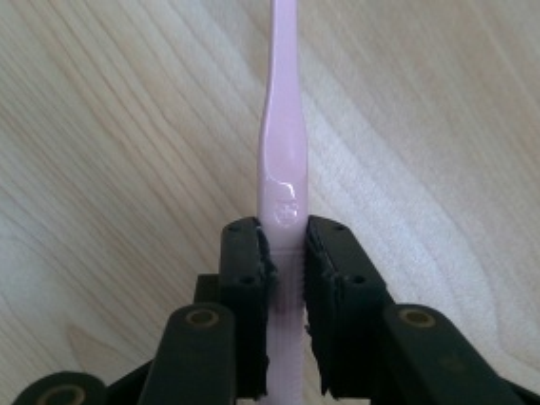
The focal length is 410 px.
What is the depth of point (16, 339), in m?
0.15
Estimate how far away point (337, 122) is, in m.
0.15
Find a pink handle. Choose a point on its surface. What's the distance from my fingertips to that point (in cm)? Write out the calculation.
Where the fingertips would meet: pixel (279, 251), depth ≈ 11.2 cm
Pink handle: pixel (282, 191), depth ≈ 9.7 cm
Forward = object depth - fingertip depth = 9.7 - 11.2 = -1.5 cm
Right of the fingertips ≈ 0.0 cm
Down from the fingertips ≈ -1.5 cm
Total distance = sqrt(forward^2 + right^2 + down^2) = sqrt((-1.5)^2 + 0.0^2 + (-1.5)^2) = 2.1 cm
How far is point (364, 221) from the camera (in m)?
0.15
